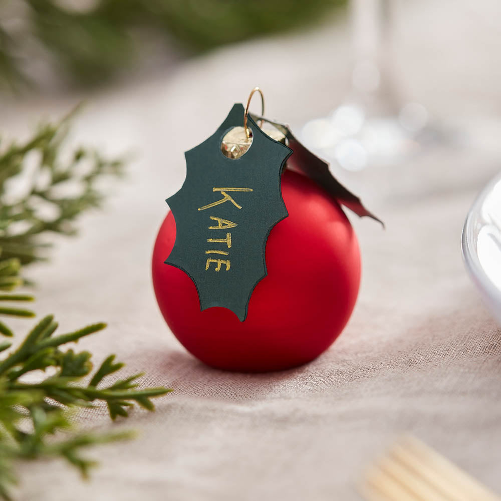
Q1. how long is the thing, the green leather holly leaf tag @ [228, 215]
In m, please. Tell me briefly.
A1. Estimated 0.057 meters.

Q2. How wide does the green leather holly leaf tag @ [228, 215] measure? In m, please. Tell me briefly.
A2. 0.033 meters or so.

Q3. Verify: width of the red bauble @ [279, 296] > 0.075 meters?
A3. no

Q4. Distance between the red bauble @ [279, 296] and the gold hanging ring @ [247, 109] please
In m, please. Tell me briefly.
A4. 0.054 meters or so.

